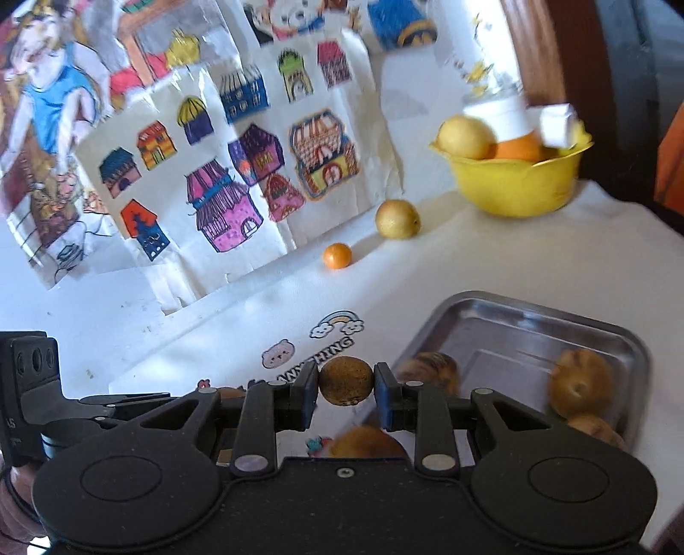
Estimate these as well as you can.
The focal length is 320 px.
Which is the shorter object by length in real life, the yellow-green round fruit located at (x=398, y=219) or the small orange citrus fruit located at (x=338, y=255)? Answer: The small orange citrus fruit
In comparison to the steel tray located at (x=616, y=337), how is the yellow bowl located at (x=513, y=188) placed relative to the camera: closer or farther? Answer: Farther
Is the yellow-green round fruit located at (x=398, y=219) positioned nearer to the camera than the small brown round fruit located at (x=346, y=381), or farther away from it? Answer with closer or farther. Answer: Farther
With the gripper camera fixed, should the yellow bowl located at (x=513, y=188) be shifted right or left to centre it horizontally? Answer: Left
